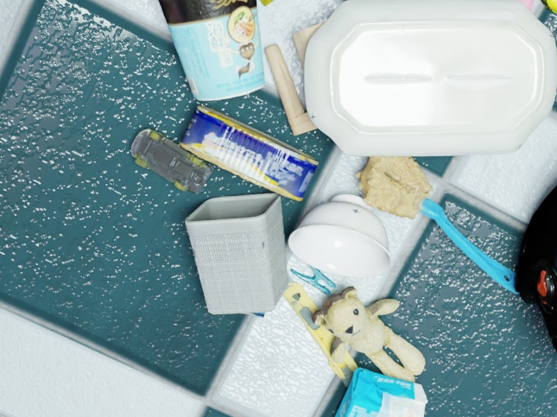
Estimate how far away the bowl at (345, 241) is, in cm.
89.2
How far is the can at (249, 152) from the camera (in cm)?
87.1
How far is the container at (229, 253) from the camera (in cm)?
88.1
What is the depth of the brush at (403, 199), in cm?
90.9
